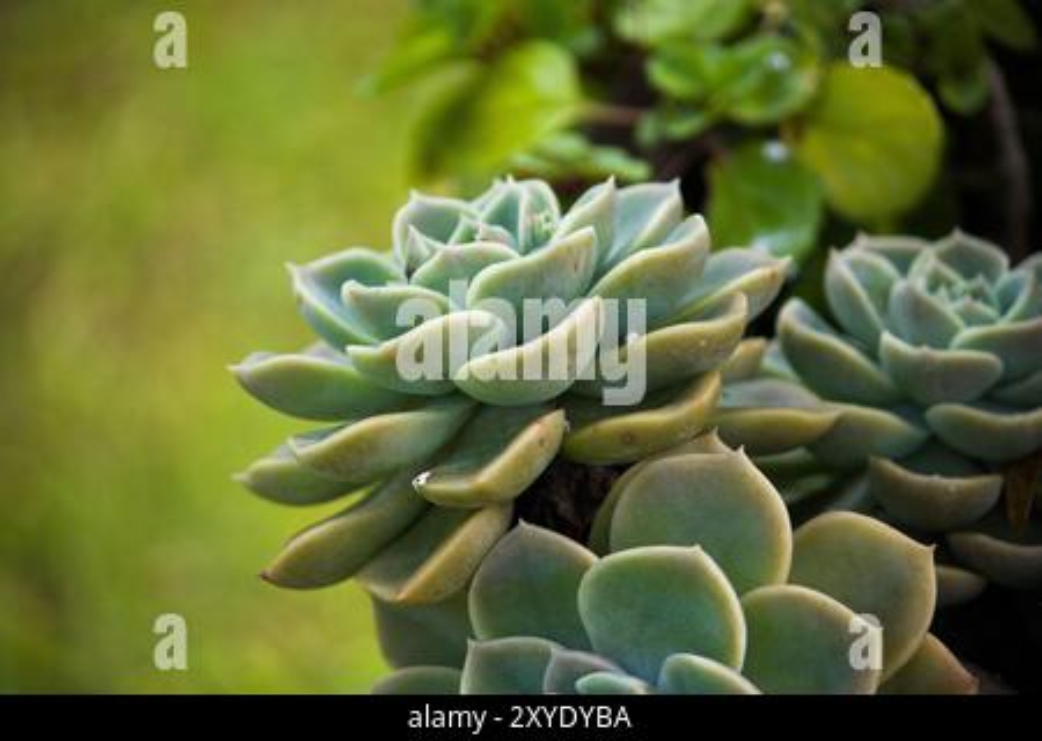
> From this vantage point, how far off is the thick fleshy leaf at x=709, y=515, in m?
It's about 0.411 meters away.
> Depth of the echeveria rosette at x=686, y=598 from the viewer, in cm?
Around 39.2 centimeters.
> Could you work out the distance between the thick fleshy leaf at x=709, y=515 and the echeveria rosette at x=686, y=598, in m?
The distance is about 0.026 meters.
